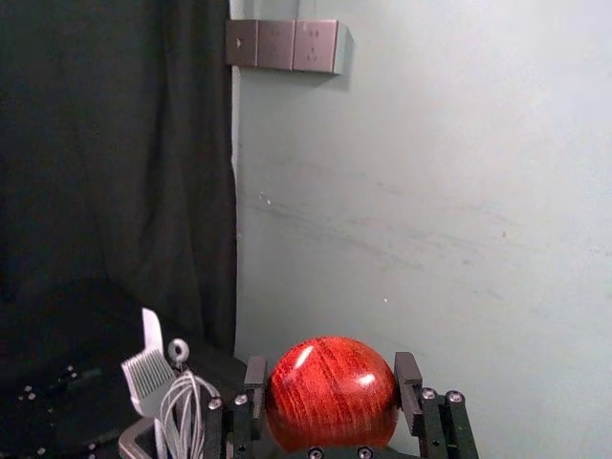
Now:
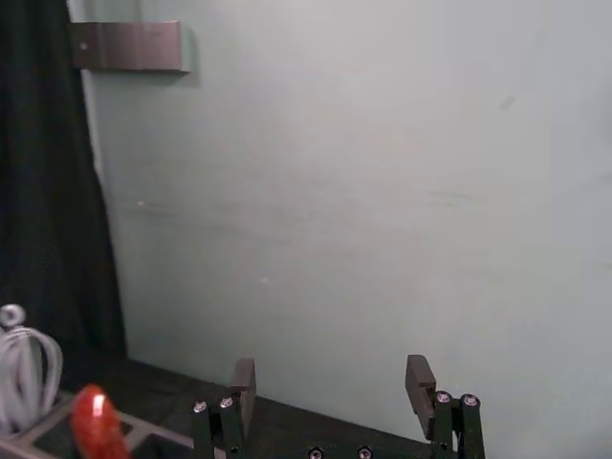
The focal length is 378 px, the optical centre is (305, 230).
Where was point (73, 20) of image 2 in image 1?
[232, 17]
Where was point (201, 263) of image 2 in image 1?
[320, 271]
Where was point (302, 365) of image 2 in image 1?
hidden
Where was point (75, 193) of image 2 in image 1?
[210, 186]
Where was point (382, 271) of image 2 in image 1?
[530, 320]
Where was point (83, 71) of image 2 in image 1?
[234, 67]
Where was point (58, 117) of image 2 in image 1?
[206, 111]
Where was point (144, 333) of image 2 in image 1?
[253, 326]
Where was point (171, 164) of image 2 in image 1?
[305, 168]
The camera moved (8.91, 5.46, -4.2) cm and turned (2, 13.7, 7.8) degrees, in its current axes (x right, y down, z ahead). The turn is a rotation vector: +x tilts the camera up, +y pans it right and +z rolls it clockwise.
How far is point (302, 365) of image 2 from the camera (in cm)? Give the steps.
Match in image 1: hidden, so can't triangulate
Depth by eye: about 88.6 cm
